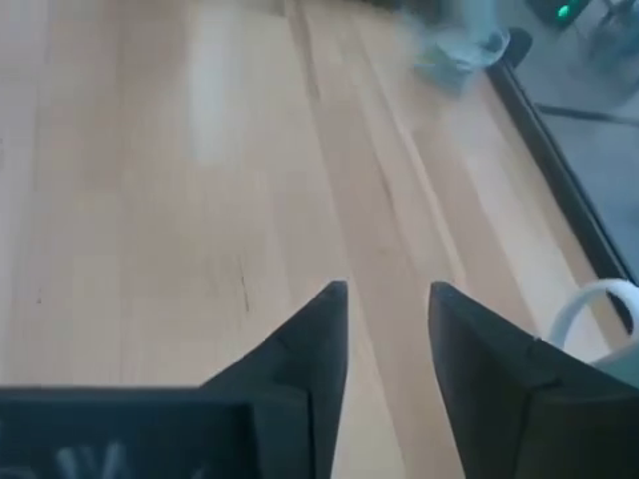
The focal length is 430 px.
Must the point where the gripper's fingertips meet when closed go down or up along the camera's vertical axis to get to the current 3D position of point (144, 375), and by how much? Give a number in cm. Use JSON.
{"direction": "down", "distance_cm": 5.0}

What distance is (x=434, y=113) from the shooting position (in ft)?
1.380

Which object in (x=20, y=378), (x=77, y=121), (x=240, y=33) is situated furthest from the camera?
(x=240, y=33)

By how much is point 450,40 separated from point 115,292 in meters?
0.372

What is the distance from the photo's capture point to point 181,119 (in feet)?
1.030

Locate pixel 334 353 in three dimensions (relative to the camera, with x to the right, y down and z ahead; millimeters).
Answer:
(3, 21, 81)

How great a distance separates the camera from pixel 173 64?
339 mm

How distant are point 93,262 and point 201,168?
93 mm

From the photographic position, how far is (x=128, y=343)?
22.7cm

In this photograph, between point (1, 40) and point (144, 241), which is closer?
point (144, 241)

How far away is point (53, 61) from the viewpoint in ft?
0.996

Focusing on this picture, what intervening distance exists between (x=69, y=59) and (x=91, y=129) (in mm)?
66

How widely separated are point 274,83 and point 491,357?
0.339 meters

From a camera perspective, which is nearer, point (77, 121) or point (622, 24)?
point (77, 121)

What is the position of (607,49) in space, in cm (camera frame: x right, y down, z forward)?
(191.3, -125.9, 271.3)

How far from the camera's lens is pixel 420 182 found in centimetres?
36.1

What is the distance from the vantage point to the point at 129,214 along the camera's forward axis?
0.866ft

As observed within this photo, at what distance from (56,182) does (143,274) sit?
3.00 inches

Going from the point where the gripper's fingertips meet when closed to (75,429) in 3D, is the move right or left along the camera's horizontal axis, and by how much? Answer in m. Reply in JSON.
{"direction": "left", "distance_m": 0.038}

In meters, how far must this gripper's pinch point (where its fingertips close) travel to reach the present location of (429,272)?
0.216

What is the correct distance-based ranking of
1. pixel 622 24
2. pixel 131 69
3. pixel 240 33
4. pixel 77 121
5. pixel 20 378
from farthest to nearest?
1. pixel 622 24
2. pixel 240 33
3. pixel 131 69
4. pixel 77 121
5. pixel 20 378

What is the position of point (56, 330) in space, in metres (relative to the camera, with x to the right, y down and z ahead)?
(-0.129, 0.045, 0.220)

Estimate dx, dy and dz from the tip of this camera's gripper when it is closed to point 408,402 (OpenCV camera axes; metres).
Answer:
(0.036, 0.080, 0.149)

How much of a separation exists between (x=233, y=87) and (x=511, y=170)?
27.2 cm

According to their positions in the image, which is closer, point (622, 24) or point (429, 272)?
point (429, 272)

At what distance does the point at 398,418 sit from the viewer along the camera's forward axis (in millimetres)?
250

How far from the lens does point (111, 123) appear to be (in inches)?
11.54
